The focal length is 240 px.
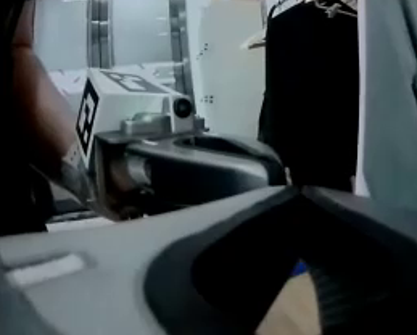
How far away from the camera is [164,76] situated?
258.5cm

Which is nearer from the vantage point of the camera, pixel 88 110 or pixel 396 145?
pixel 88 110

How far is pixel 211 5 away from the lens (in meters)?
1.554

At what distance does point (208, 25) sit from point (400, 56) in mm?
1683

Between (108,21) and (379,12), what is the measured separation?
2740mm

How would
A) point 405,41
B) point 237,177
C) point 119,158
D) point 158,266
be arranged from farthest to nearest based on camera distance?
point 405,41
point 119,158
point 237,177
point 158,266

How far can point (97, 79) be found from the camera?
0.672 ft

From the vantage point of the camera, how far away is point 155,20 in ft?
7.806

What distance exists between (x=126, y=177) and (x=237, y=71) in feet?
5.535

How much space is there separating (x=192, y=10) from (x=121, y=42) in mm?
818

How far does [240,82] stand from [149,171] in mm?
1696

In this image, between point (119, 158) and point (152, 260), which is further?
point (119, 158)

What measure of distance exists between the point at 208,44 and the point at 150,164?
1.827 m

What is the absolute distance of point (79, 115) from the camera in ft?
0.758

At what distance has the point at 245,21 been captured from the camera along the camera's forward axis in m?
1.600

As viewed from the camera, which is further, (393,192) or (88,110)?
(393,192)

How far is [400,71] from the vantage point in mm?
265

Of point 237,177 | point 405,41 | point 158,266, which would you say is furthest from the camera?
point 405,41

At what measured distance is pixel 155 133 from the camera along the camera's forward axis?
0.214 metres

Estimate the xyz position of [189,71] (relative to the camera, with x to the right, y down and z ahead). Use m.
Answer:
(-0.237, -0.948, 2.460)

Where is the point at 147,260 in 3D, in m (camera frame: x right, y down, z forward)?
(-0.015, 0.023, 0.066)

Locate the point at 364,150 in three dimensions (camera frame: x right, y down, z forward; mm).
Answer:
(270, -13, 381)

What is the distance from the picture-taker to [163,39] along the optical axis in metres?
2.454
